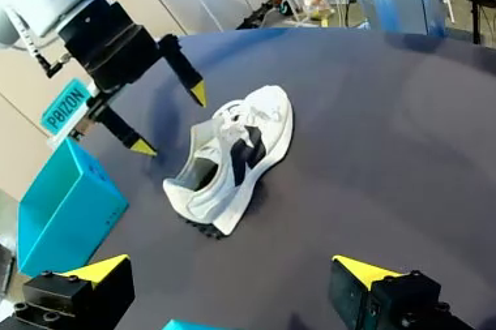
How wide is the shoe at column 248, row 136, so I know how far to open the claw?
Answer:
13.2 centimetres
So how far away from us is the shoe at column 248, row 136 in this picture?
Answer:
42.1 centimetres
